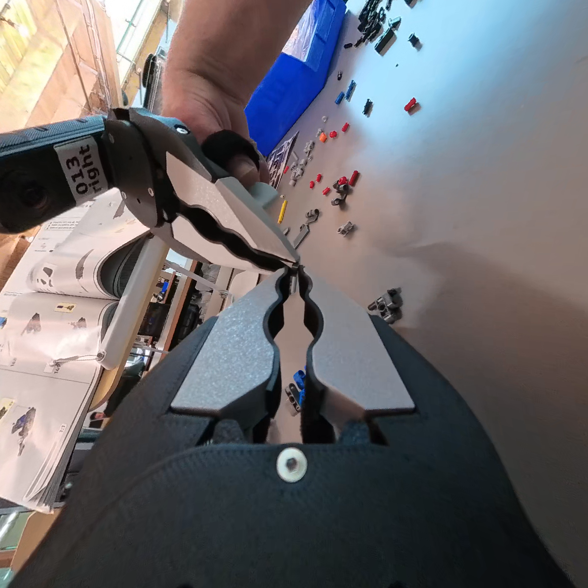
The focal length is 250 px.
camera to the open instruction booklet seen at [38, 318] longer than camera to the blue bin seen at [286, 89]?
No
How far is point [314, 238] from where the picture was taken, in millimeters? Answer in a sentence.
In this image, the depth of point [314, 238] is roughly 306 millimeters.
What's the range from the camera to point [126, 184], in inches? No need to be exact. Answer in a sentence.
The camera is separated from point [126, 184] by 7 inches.
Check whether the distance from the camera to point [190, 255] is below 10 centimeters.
No
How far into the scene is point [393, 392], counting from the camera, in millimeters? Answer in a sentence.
The distance from the camera to point [393, 392] is 67 millimeters.
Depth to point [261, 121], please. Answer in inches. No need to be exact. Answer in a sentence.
Point [261, 121] is at a depth of 22 inches.
